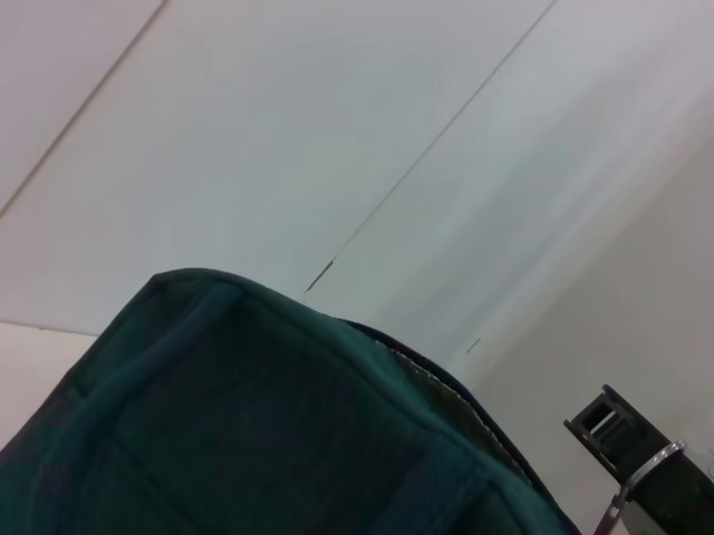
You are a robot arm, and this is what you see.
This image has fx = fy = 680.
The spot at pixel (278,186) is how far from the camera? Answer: 58.8 centimetres
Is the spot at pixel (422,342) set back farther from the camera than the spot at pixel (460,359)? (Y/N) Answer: N
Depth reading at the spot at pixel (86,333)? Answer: 54.6 centimetres
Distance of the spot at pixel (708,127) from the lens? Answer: 157.2 centimetres
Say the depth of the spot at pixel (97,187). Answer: 45.4 centimetres
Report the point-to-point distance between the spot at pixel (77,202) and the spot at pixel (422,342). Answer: 80.7 centimetres
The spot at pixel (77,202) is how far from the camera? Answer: 45.1 centimetres
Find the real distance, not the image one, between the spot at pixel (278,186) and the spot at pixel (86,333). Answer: 19.7 centimetres
